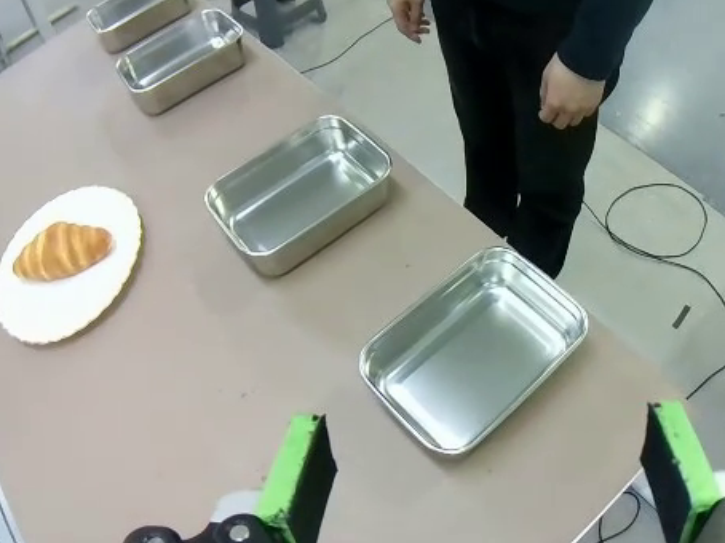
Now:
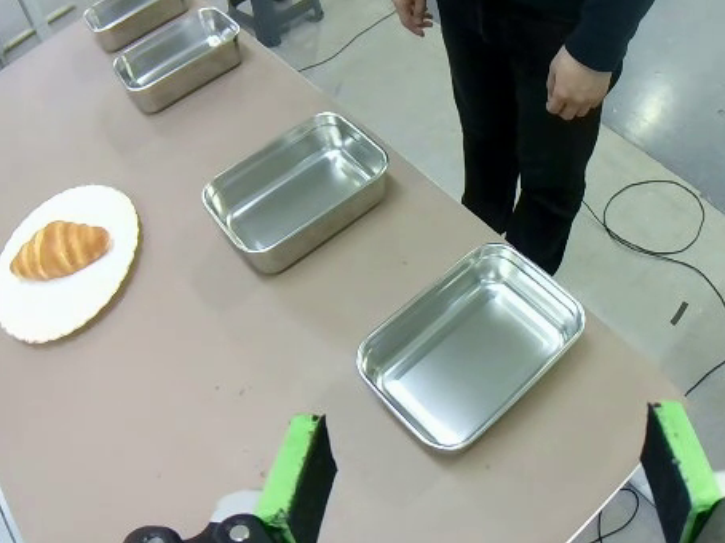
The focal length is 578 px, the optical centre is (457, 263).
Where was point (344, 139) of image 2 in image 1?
[347, 142]
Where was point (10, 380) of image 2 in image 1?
[12, 381]
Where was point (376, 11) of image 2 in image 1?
[379, 14]
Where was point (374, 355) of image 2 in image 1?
[377, 358]
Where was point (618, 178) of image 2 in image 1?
[620, 181]
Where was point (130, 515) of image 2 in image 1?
[131, 516]
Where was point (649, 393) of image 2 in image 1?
[650, 395]
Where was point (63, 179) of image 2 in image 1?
[65, 180]
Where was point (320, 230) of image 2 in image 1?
[323, 233]
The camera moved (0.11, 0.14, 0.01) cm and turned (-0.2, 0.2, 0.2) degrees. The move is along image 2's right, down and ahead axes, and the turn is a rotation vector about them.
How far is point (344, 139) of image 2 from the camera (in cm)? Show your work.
In image 1: (347, 142)
Lens distortion: small
With the camera's turn undone = (347, 142) rotated by (0.2, -0.2, -0.2) degrees = (344, 140)
Shift in y = 140 - 139 = 1 px, too small to triangulate
Depth ~ 63.6 cm
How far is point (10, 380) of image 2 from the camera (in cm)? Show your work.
In image 1: (12, 381)
Lens distortion: too large to triangulate
Depth ~ 50.3 cm
